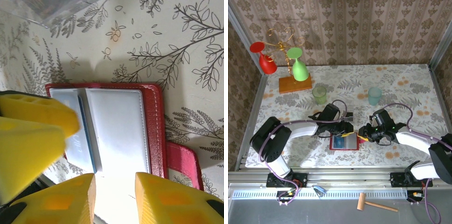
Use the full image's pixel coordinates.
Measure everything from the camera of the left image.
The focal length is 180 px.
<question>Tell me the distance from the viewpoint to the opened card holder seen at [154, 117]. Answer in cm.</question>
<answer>About 12.0 centimeters.</answer>
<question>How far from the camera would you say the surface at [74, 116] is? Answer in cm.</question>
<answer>About 13.1 centimeters.</answer>
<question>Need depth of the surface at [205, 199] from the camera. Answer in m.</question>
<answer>About 0.063 meters.</answer>
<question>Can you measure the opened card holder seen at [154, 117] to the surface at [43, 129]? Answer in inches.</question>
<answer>About 2.7 inches.</answer>
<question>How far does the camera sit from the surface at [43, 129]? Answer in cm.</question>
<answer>About 9.5 centimeters.</answer>
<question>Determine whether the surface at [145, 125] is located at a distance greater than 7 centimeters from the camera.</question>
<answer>Yes.</answer>
